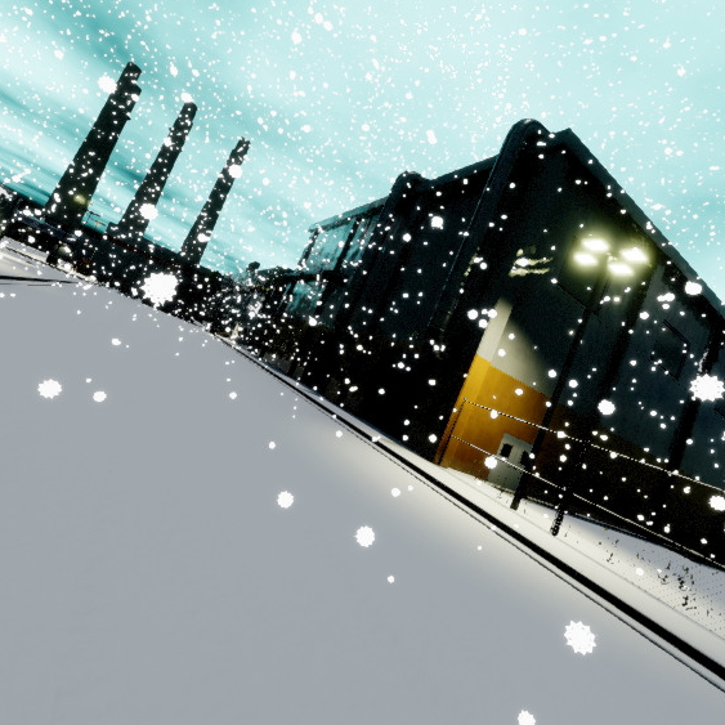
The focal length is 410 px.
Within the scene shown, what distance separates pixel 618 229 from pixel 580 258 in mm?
8561

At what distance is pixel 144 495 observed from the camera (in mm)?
4974

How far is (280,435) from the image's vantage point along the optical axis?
37.5 feet

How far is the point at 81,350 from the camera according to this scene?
1137 cm

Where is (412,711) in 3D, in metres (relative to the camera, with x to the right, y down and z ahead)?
(0.40, 2.75, 3.40)

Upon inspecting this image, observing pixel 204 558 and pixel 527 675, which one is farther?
pixel 527 675

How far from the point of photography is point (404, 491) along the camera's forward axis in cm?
1127

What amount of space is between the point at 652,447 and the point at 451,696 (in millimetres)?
28923

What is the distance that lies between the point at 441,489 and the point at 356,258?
24.0 meters

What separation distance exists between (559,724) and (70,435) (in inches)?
258

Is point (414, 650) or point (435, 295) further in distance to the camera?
point (435, 295)

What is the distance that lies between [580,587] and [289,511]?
6.72 metres

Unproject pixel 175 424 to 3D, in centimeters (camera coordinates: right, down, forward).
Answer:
(-374, 121, 836)

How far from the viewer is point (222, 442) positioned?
27.9 feet

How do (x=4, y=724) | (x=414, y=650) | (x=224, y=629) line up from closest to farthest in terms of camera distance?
(x=4, y=724)
(x=224, y=629)
(x=414, y=650)

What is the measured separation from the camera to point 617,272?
15.6 metres

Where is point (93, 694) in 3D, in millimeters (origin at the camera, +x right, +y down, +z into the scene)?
(-1528, 1879, 2454)

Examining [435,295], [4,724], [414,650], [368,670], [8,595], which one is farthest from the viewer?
[435,295]

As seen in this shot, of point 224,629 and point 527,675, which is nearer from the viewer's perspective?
point 224,629

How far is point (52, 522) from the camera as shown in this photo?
12.3 feet

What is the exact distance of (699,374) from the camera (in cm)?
2805

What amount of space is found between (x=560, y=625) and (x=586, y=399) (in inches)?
729

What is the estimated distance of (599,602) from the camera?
8.52 meters
